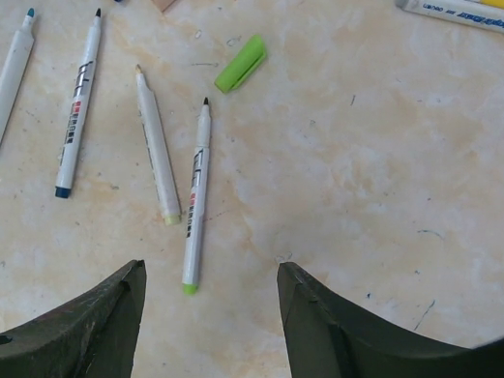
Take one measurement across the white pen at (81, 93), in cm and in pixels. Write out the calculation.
Real size ≈ 13.4 cm
Edge pixels: (61, 197), (98, 9)
Apparent size = √((98 - 61)² + (197 - 9)²) = 192 px
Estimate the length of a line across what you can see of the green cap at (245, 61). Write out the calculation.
Real size ≈ 4.2 cm
Edge pixels: (220, 90), (263, 42)
Apparent size = √((263 - 220)² + (90 - 42)²) = 64 px
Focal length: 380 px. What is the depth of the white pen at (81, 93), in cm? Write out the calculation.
Distance = focal length × real size / apparent size = 380 × 13.4 / 192 = 26.5 cm
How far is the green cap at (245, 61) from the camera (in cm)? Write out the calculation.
Distance = focal length × real size / apparent size = 380 × 4.2 / 64 = 24.9 cm
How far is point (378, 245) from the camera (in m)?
0.255
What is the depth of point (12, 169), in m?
0.275
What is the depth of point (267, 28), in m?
0.259
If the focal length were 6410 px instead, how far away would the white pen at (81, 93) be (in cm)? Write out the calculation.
Distance = focal length × real size / apparent size = 6410 × 13.4 / 192 = 447.4 cm
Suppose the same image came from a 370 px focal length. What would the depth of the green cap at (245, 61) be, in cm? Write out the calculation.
Distance = focal length × real size / apparent size = 370 × 4.2 / 64 = 24.3 cm
